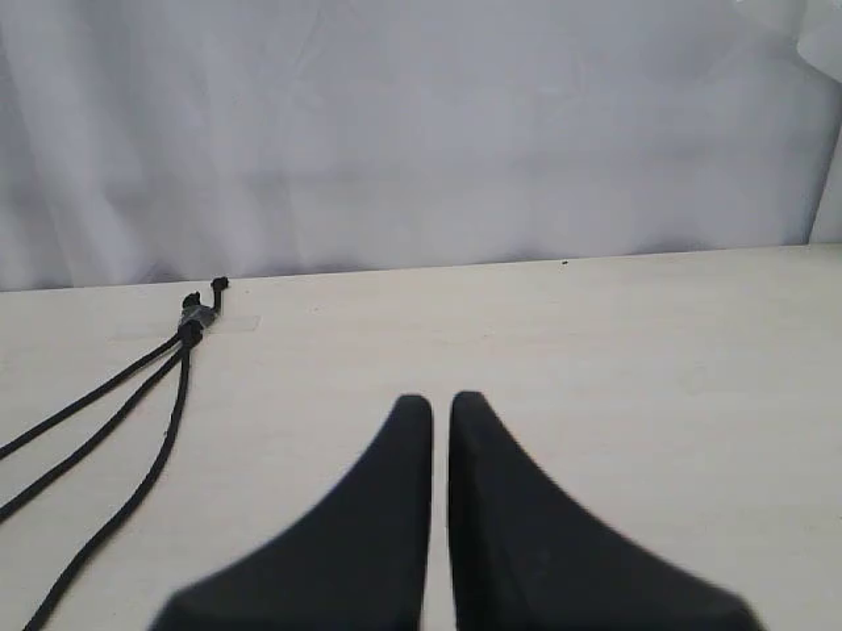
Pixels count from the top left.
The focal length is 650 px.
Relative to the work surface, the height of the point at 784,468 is 0.0 cm.
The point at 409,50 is 23.5 cm above the work surface.
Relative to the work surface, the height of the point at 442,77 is 20.8 cm.
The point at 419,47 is 23.7 cm above the work surface.
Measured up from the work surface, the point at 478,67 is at 21.4 cm.
